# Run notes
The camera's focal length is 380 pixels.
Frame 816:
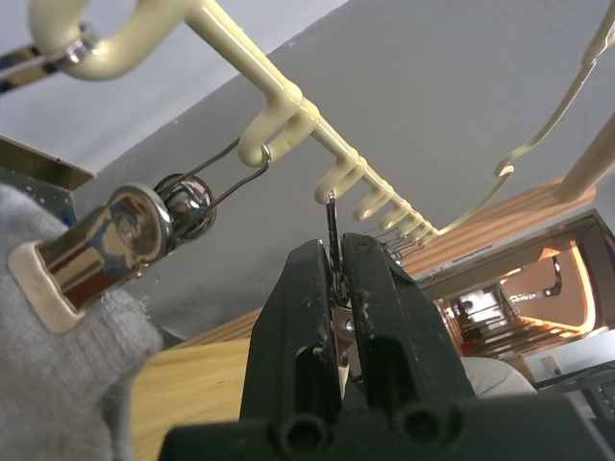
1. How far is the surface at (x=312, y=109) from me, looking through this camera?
Approximately 0.118m.
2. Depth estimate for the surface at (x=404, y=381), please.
Approximately 0.061m.
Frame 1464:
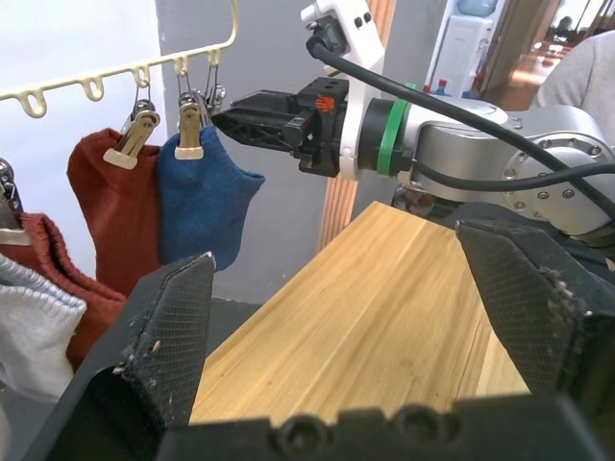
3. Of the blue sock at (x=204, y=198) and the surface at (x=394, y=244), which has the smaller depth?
The blue sock at (x=204, y=198).
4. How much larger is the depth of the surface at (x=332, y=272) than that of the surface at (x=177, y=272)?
Approximately 0.405m.
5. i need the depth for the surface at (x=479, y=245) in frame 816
Approximately 0.496m.
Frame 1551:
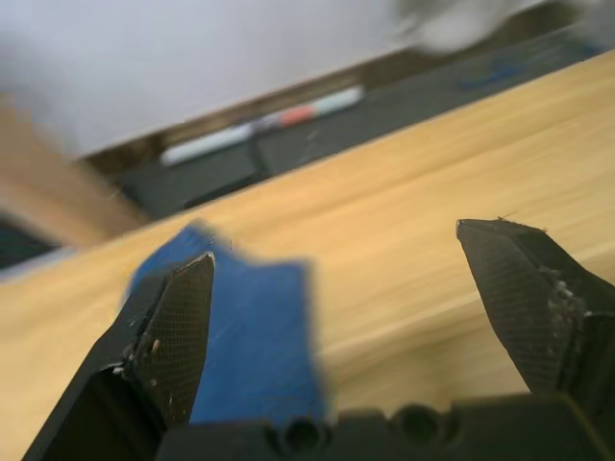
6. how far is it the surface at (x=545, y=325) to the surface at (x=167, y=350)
Approximately 0.072m.
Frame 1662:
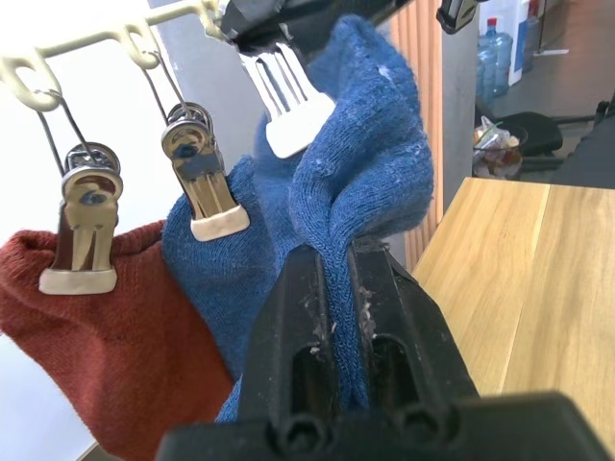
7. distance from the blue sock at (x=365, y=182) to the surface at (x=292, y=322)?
Approximately 0.040m.
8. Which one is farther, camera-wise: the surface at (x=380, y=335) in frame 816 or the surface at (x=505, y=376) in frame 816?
The surface at (x=505, y=376) in frame 816.
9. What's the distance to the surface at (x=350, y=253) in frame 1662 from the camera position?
Approximately 0.085m.
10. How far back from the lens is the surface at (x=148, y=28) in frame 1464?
Approximately 0.789m.
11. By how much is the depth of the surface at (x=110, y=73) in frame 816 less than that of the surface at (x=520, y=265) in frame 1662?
0.283m.
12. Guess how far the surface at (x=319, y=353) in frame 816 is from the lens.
Approximately 0.066m.
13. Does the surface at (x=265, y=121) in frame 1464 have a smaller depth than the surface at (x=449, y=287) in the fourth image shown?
Yes.
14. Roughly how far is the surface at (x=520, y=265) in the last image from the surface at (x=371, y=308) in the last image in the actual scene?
Approximately 0.350m.
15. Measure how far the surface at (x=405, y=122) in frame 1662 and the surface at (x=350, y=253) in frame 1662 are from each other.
Approximately 0.036m.
